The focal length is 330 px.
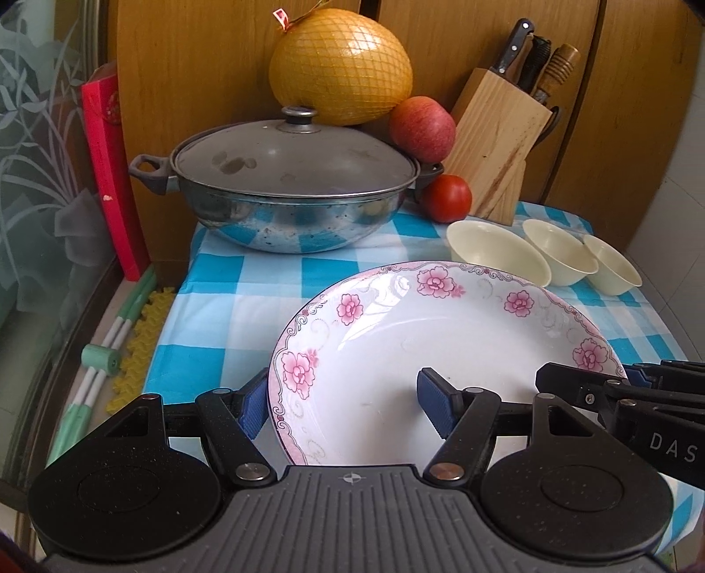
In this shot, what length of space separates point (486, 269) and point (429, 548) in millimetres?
182

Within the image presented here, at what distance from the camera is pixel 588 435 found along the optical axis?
63mm

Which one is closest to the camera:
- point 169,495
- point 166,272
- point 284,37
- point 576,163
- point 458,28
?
point 169,495

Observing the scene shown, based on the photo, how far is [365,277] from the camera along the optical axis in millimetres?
192

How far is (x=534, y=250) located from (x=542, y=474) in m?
0.33

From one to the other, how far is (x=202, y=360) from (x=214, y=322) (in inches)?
1.46

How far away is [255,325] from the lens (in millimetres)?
246

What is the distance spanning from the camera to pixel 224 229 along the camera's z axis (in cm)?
27.2

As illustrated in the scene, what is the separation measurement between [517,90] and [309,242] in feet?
1.11

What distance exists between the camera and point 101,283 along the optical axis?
587 millimetres

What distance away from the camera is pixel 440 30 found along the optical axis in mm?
332

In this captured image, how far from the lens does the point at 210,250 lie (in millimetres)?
308

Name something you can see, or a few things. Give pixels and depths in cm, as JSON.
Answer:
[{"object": "tomato", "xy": [447, 198], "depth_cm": 38.6}, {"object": "blue checked tablecloth", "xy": [228, 308], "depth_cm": 25.4}, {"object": "apple", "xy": [421, 127], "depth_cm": 32.4}, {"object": "netted pomelo", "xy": [342, 66], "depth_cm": 26.4}, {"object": "red board", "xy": [112, 176], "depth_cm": 49.8}, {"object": "wooden knife block", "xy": [497, 146], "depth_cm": 38.3}]

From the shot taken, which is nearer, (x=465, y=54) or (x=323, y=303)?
(x=323, y=303)

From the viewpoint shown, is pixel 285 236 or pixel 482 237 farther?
pixel 482 237

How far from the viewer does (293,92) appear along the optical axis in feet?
0.97

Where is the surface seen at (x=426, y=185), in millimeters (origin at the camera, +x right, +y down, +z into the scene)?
(95, -145, 397)

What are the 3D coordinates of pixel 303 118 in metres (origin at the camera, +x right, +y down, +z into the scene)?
(-0.050, -0.186, 0.301)
